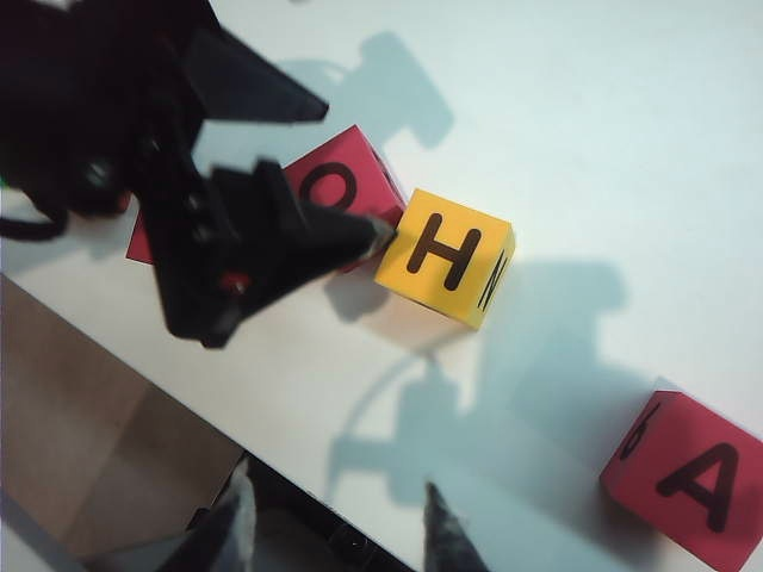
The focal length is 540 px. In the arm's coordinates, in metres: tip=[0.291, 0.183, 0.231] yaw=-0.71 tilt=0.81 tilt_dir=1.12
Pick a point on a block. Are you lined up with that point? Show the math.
Block: pixel (684, 470)
Where the gripper would land if lowered straight down: (475, 439)
Offset right in the image ≈ 0.087 m
Offset up in the image ≈ -0.007 m
Image right, in the arm's axes = (cos(yaw), sin(yaw)) = (cos(-0.71), sin(-0.71)) = (0.758, -0.652)
Image up, in the arm's axes = (-sin(yaw), cos(yaw)) = (0.652, 0.758)
Move = offset right × image right + offset up × image up = 0.087 × (0.758, -0.652) + (-0.007) × (0.652, 0.758) = (0.061, -0.062) m
New position = tip + move = (0.291, 0.183) + (0.061, -0.062) = (0.352, 0.121) m
Length of the move = √(0.061² + (-0.062)²) = 0.087 m
Lined up (within 0.02 m)? 0.087 ≥ 0.02, so no
